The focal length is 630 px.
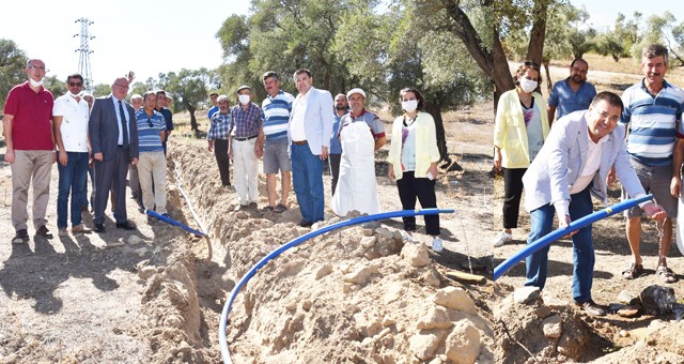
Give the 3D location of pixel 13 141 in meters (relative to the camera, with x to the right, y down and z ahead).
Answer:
(-3.91, -0.48, 7.47)

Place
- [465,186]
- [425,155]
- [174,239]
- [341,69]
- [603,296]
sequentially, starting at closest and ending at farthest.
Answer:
[603,296], [425,155], [174,239], [465,186], [341,69]

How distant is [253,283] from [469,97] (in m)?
16.3

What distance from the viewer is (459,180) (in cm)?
1545

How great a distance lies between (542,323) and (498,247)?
10.6 ft

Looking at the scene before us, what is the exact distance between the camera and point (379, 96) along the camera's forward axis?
73.5ft

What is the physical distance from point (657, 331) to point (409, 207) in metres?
3.90

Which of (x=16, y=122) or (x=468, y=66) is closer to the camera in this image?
(x=16, y=122)

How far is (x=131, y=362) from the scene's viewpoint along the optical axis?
14.3 feet

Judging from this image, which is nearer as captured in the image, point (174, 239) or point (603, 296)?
point (603, 296)

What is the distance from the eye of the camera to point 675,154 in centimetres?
564

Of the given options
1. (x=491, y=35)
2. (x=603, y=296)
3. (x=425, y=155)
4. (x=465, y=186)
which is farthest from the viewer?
(x=465, y=186)

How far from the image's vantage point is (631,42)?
4991cm

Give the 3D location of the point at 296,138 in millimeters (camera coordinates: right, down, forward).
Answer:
(-558, -532, 7730)

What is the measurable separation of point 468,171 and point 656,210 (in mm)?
12909

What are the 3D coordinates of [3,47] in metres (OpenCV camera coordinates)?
(-21.48, -8.52, 39.94)

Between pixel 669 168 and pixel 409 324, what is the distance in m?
3.09

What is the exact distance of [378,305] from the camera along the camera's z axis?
190 inches

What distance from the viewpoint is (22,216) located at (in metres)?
7.62

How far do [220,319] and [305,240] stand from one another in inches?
47.0

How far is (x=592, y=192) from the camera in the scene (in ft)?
16.3

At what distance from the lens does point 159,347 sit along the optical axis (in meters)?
4.62

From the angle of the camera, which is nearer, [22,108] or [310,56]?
[22,108]
